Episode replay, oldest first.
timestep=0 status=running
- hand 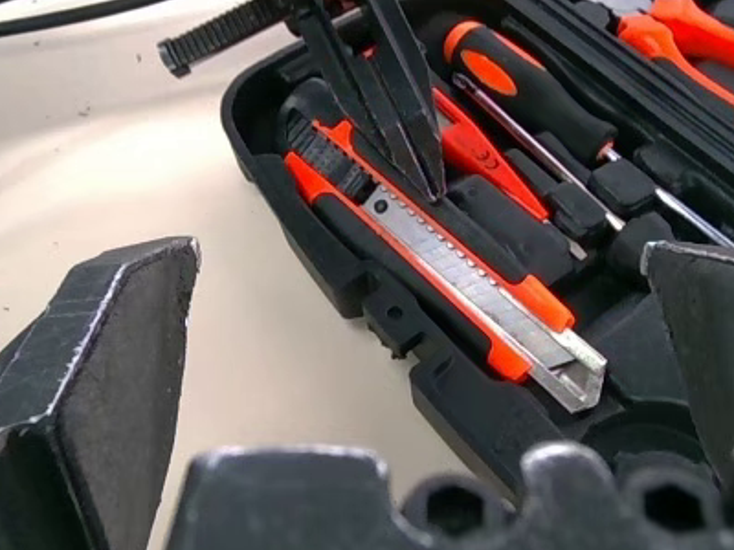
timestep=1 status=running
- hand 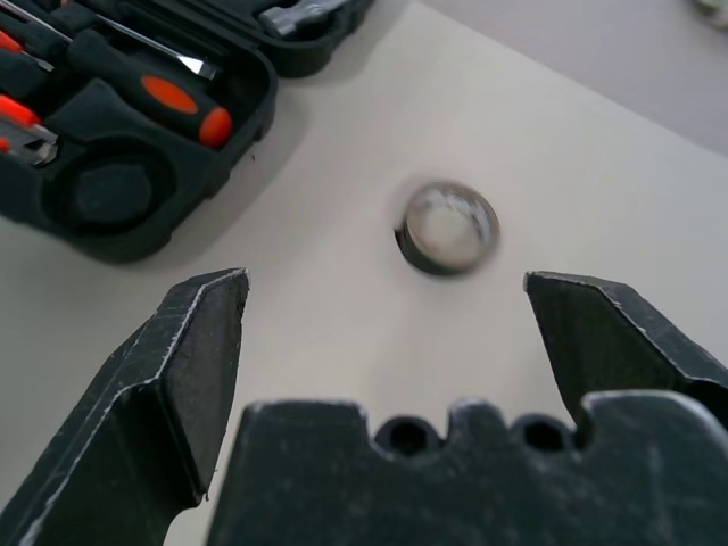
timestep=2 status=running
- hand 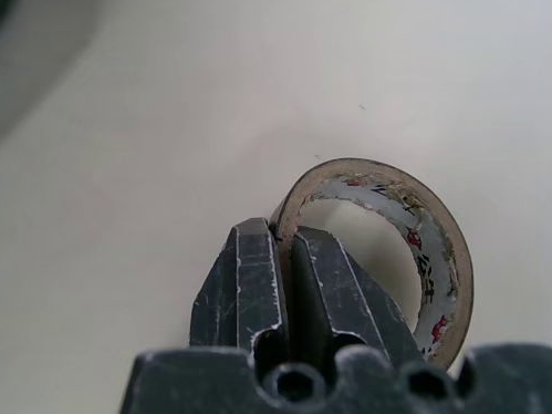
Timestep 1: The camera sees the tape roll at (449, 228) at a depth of 25 centimeters.
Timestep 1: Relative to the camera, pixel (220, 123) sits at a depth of 24 centimeters.
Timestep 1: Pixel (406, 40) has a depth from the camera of 32 centimeters.
